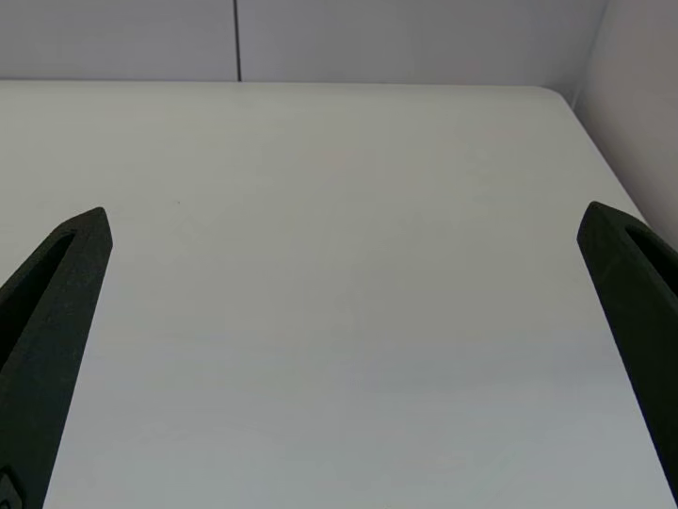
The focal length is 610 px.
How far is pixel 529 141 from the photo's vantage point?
0.599 meters

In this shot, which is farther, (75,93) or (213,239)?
(75,93)

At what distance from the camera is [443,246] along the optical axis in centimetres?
46.6

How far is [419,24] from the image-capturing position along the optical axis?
2.153ft

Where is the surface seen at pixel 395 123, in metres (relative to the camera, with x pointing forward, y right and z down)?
(0.619, 0.056, -0.133)

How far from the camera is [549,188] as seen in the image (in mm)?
537

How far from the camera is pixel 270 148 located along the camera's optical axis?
57.5cm

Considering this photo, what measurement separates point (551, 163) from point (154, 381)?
1.317 ft

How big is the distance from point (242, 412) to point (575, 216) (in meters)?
0.316

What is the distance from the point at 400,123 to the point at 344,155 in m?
0.088

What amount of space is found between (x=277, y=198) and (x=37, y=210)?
0.657 feet

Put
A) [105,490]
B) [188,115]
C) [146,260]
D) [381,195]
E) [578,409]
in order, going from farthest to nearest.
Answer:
[188,115]
[381,195]
[146,260]
[578,409]
[105,490]

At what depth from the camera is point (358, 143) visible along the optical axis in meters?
0.586

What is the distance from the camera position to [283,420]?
1.114ft

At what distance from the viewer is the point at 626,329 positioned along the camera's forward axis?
110 millimetres

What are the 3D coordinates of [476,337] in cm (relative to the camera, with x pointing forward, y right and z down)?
(39.5, 8.6, 5.3)

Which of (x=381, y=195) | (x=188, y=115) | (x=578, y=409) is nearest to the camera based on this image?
(x=578, y=409)

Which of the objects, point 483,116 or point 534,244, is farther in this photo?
point 483,116

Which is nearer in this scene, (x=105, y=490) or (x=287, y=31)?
(x=105, y=490)

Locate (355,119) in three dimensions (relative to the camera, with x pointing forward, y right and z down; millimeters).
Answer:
(624, 16, -138)

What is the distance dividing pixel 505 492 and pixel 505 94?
1.587ft

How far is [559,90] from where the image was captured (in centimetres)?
71.0

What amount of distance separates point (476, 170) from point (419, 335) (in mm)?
216
